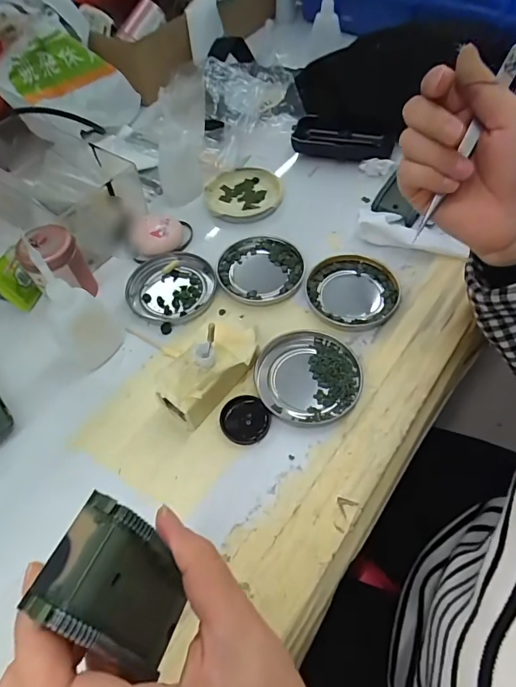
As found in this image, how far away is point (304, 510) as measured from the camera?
0.293 meters

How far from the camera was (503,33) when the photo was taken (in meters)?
0.530

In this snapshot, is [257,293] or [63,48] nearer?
[257,293]

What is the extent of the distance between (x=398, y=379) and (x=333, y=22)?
54.0cm

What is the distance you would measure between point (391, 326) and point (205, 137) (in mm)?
332

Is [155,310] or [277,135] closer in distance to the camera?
[155,310]

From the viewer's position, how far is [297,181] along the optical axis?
484 millimetres

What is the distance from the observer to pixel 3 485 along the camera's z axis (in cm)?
30.8

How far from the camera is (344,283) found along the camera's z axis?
40.1 cm

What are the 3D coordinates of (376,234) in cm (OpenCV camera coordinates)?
(11.1, -10.3, 41.5)

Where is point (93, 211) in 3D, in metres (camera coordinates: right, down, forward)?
(-0.149, -0.120, 0.395)

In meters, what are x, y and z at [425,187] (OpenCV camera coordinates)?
(0.111, -0.104, 0.291)

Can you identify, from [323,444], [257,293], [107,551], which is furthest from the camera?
[257,293]

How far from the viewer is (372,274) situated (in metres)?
0.395

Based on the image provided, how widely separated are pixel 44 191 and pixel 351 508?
363 mm

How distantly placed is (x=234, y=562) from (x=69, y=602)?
0.459 ft

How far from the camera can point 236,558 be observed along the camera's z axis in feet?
0.917

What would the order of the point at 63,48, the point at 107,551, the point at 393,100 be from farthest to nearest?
1. the point at 393,100
2. the point at 63,48
3. the point at 107,551

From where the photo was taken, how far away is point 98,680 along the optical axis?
0.153 metres

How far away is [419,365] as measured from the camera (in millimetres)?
344

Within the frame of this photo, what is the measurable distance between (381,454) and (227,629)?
0.531 feet

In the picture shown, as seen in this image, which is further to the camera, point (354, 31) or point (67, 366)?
point (354, 31)

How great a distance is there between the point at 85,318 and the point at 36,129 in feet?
0.911
